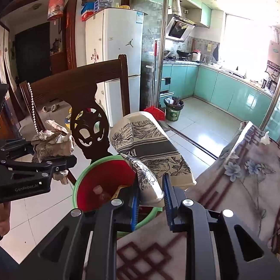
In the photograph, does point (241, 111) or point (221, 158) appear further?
point (241, 111)

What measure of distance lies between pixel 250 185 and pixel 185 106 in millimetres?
2177

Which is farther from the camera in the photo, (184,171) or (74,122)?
(74,122)

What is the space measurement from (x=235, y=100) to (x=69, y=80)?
2574mm

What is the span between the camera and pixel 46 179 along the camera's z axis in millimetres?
99

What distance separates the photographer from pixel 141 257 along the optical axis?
0.150m

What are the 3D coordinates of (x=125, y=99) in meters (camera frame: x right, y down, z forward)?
(-0.064, -0.173, 0.546)

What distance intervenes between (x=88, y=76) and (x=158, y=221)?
0.486 metres

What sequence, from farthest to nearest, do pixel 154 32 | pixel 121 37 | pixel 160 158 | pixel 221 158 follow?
pixel 154 32 > pixel 121 37 > pixel 221 158 > pixel 160 158

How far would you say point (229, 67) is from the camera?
6.567 ft

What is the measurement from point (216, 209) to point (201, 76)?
2716mm

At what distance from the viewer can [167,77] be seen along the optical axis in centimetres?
185.7

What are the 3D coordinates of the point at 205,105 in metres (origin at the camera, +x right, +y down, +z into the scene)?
(1.278, -0.697, 2.324)

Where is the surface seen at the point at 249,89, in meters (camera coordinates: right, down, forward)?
(1.868, -0.908, 1.588)

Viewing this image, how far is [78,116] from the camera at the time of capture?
46.5 centimetres

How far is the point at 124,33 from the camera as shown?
1.034 meters

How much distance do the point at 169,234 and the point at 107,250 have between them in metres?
0.192

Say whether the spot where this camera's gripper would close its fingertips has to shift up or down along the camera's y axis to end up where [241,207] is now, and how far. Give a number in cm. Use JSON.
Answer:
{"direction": "down", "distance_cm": 10.5}

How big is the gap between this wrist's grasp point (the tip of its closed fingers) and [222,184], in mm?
224

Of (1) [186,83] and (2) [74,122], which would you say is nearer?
(2) [74,122]

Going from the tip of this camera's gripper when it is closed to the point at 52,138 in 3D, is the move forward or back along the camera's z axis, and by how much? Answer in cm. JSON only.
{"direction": "forward", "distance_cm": 2.3}

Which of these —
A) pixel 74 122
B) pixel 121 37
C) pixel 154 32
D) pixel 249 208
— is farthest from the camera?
pixel 154 32

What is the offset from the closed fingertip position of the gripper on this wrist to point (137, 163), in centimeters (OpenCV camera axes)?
(-1.4, -2.4, -2.9)

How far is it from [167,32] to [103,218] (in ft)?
8.549

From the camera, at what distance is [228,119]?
1.954 metres

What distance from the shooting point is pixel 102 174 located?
42.3 cm

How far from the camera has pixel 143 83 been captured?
64.71 inches
